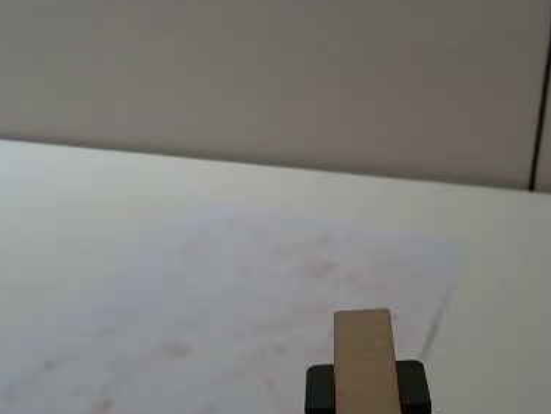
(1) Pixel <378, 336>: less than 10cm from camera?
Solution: no
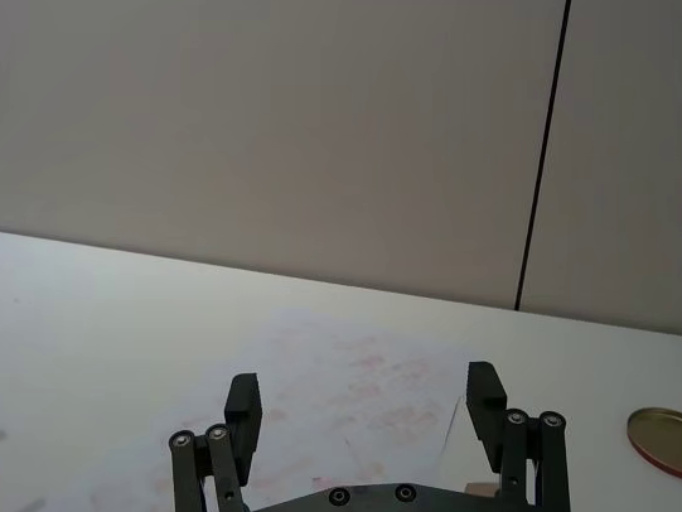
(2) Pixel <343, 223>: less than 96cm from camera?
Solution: yes
